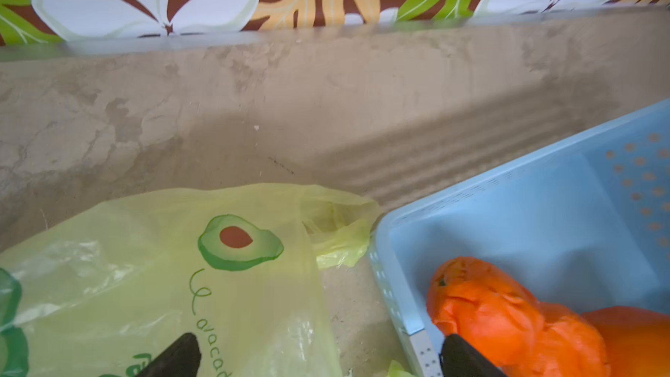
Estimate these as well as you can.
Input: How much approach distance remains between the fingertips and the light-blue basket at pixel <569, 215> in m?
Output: approximately 0.164 m
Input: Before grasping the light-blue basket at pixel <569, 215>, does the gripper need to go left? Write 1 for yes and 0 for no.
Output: 0
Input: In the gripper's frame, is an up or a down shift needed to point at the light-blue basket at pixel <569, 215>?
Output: down
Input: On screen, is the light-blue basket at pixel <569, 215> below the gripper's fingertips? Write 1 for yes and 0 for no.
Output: 0
